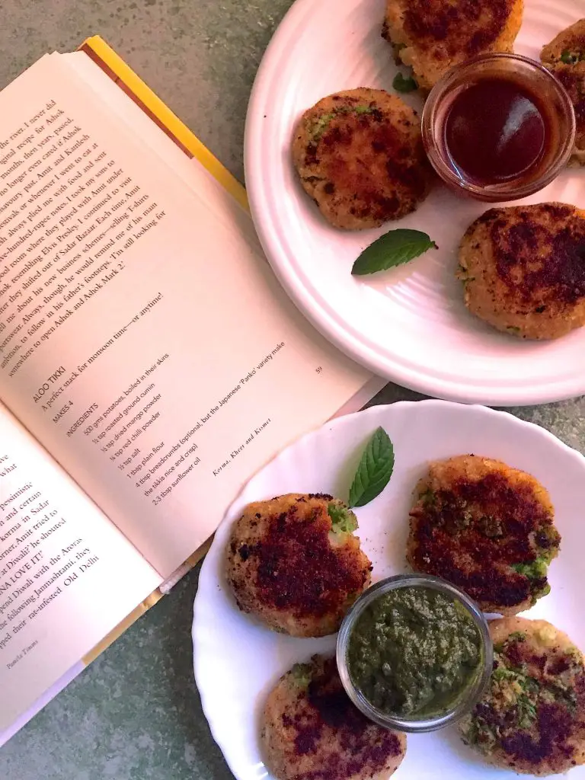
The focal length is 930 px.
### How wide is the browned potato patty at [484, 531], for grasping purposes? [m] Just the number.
0.059

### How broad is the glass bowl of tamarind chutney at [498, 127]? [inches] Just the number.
2.5

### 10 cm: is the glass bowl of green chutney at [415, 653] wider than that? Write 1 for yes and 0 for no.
0

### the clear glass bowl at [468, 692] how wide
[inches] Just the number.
2.5

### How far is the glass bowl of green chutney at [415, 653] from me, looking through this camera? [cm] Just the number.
37.1

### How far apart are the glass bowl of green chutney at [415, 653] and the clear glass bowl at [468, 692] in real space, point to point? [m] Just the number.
0.029

